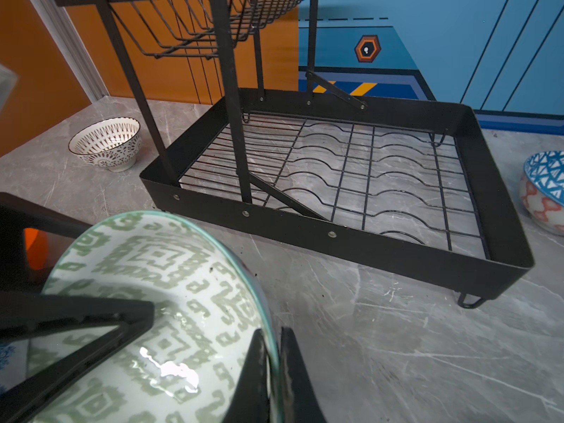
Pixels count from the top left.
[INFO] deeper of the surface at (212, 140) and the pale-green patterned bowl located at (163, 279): The surface at (212, 140).
